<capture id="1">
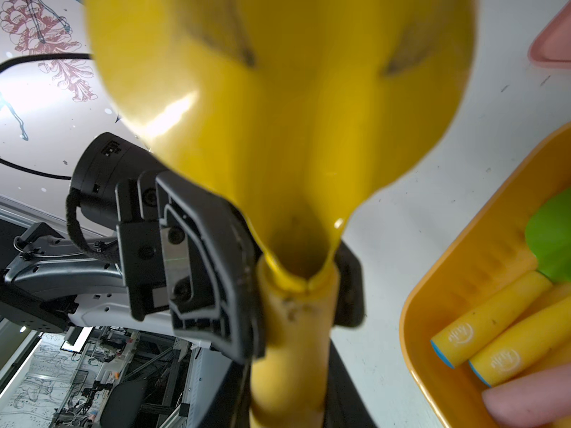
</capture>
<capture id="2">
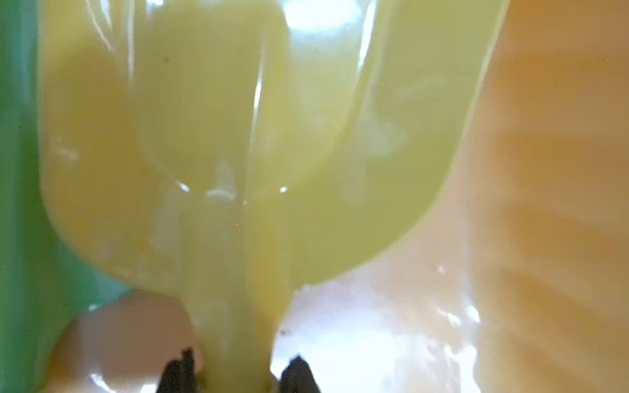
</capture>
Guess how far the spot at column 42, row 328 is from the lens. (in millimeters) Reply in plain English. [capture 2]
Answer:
Along the camera's viewing axis, the spot at column 42, row 328 is 90 mm out.
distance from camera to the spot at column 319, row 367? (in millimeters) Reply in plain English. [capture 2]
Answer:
The distance between the camera and the spot at column 319, row 367 comes out to 120 mm.
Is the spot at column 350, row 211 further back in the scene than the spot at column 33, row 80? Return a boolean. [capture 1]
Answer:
false
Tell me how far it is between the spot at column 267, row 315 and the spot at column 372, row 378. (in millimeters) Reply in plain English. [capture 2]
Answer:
The direct distance between the spot at column 267, row 315 and the spot at column 372, row 378 works out to 50 mm.
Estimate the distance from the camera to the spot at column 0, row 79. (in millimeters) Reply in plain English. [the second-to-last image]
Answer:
From where the picture was taken, the spot at column 0, row 79 is about 451 mm away.
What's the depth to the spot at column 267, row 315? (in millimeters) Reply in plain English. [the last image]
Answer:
From the lens, the spot at column 267, row 315 is about 85 mm away.
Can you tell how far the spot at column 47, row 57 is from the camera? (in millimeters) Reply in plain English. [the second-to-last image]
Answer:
As far as I can tell, the spot at column 47, row 57 is 444 mm from the camera.
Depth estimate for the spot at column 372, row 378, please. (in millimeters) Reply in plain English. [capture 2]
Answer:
The image puts the spot at column 372, row 378 at a depth of 125 mm.
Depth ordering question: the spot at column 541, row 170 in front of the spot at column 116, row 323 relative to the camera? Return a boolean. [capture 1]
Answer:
true
